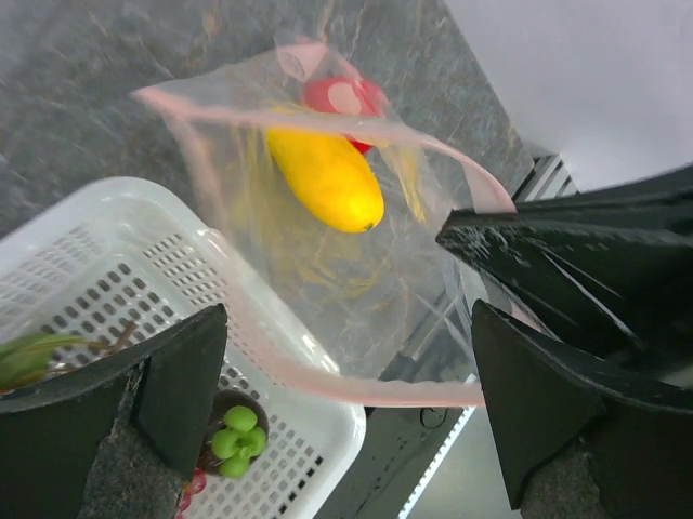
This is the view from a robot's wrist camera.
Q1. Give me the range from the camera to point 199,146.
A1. The camera is 36.6 cm from point 199,146.

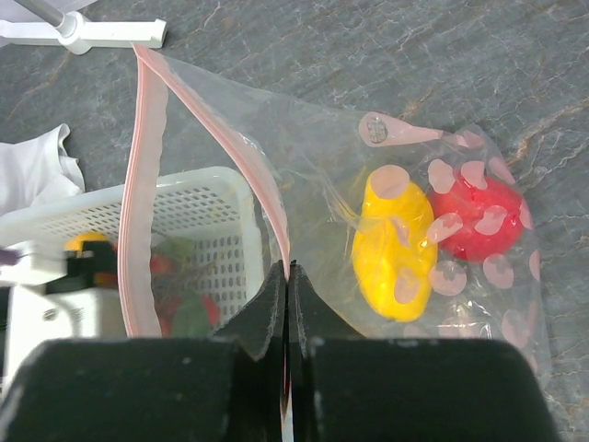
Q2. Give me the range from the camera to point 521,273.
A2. The camera is 31.2 cm from point 521,273.

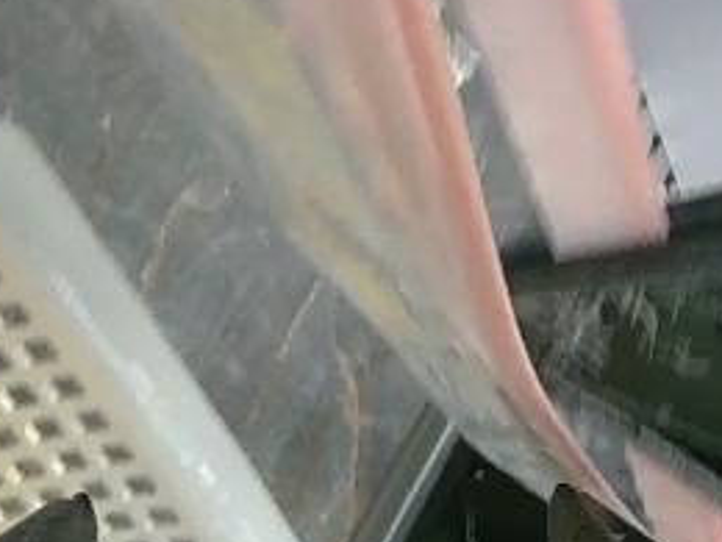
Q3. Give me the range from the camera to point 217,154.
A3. The camera is 40.1 cm from point 217,154.

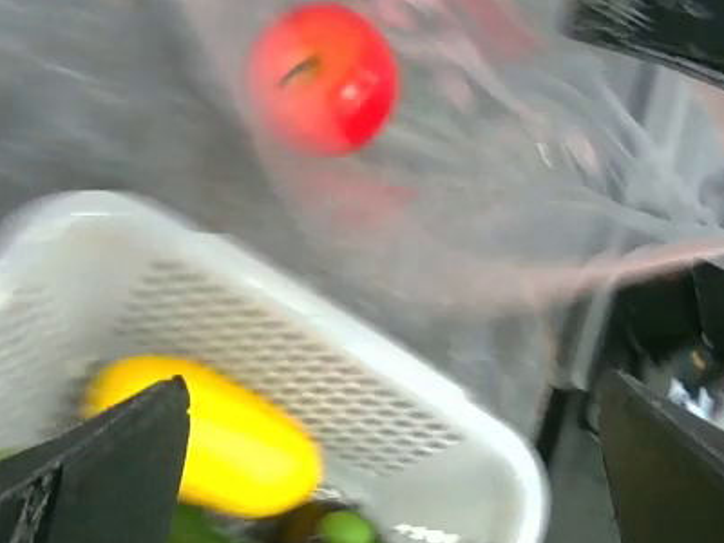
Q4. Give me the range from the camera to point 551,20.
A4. The camera is 58.5 cm from point 551,20.

